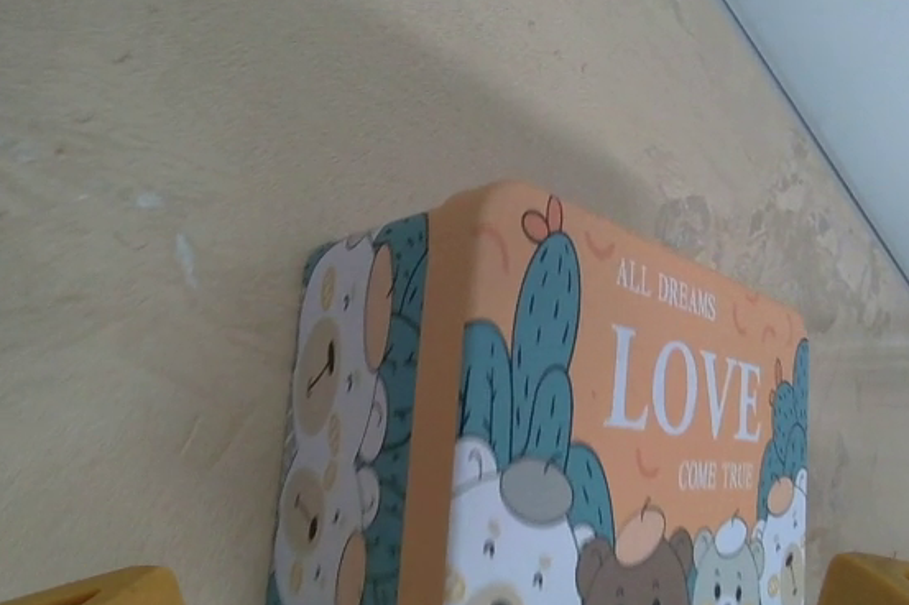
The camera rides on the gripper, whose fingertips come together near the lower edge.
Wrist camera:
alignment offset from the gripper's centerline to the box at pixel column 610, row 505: Right: 26 millimetres, down: 27 millimetres
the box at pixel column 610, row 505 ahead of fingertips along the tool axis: 53 millimetres
